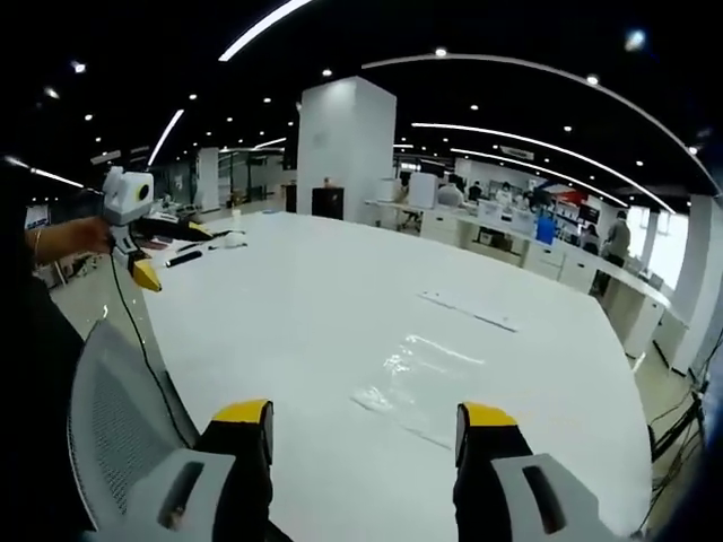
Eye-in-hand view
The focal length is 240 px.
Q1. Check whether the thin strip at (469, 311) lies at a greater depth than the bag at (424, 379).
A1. yes

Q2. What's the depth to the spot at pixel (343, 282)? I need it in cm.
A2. Roughly 67.3 centimeters.

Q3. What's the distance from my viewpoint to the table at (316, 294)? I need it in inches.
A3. 23.8 inches, roughly.

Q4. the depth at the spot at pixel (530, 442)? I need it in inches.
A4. Somewhere near 9.3 inches.

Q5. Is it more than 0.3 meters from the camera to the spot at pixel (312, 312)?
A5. yes

